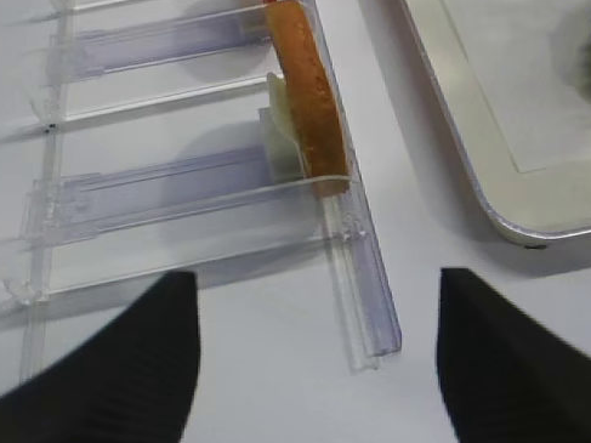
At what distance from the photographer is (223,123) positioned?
15.07 inches

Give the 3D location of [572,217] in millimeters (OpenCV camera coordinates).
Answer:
(148, -2, 317)

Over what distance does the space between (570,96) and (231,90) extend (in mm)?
218

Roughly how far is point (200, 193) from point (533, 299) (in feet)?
0.637

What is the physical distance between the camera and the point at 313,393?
0.298 meters

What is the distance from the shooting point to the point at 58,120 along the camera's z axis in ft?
1.303

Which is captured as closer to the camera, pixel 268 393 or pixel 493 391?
pixel 493 391

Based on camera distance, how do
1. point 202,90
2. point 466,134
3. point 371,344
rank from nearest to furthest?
1. point 371,344
2. point 466,134
3. point 202,90

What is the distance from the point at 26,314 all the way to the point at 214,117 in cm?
15.9

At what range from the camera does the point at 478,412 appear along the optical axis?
10.0cm

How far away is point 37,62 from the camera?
42.7 cm

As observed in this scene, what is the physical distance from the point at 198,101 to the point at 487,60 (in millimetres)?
193

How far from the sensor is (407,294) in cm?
31.6

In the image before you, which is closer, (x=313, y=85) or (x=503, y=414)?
(x=503, y=414)

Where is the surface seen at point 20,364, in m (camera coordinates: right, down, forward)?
(-0.142, 0.073, 0.321)

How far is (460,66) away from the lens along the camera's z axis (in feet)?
1.235

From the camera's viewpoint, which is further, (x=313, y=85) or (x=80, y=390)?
(x=313, y=85)

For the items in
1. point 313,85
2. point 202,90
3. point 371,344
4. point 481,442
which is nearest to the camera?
point 481,442

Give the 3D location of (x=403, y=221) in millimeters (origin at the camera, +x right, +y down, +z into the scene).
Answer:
(61, 0, 337)

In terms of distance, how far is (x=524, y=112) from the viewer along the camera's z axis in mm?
357

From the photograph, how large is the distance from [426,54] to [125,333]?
13.01 inches

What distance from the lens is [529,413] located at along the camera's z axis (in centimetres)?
8.0

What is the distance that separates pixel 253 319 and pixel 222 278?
0.030 metres
